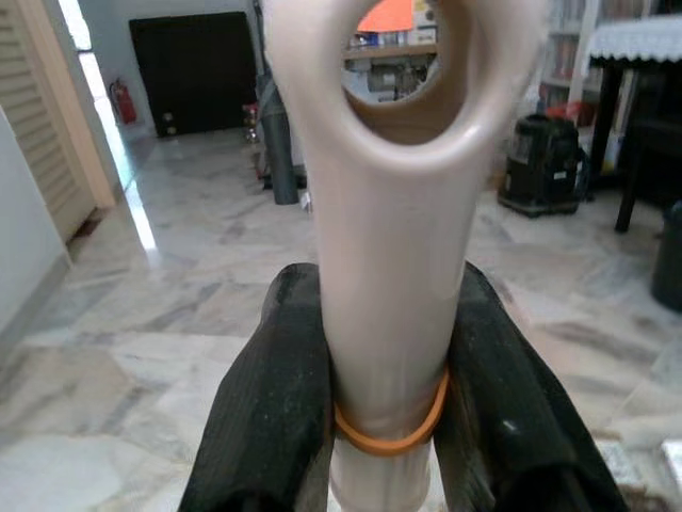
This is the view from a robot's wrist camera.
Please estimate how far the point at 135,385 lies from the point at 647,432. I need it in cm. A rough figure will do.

About 125 centimetres apart.

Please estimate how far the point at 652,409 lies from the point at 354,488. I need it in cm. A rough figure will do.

About 122 centimetres apart.

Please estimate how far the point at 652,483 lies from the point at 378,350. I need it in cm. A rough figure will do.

About 110 centimetres apart.

